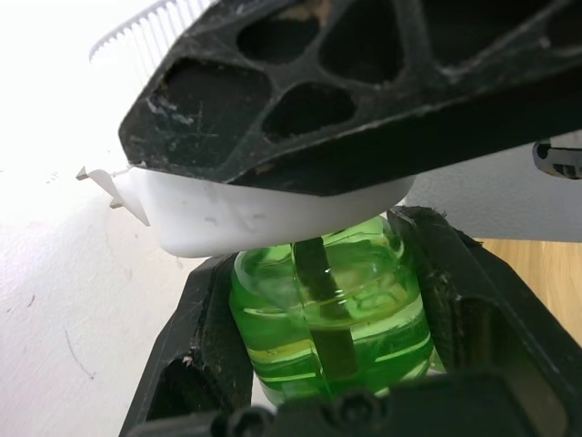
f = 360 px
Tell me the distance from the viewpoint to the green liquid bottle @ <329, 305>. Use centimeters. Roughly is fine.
Roughly 7 cm.
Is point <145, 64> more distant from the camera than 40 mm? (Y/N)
Y.
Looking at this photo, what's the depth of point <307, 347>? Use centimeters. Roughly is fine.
Roughly 7 cm.
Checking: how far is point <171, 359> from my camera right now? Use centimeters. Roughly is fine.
Roughly 6 cm.
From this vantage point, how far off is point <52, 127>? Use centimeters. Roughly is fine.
Roughly 21 cm.
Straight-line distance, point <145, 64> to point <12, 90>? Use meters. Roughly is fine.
Roughly 0.19 m.
